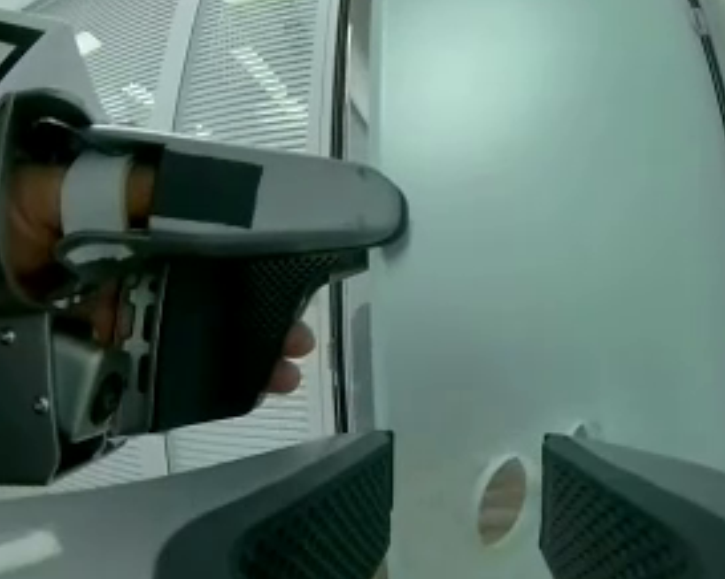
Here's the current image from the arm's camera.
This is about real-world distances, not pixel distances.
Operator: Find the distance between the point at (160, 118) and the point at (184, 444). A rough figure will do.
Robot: about 71 cm
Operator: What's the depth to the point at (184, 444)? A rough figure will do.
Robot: about 83 cm
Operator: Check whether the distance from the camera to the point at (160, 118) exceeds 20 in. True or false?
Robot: true
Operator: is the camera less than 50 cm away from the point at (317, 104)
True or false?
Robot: false
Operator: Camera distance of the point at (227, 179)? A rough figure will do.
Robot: about 12 cm
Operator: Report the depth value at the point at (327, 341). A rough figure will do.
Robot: about 73 cm
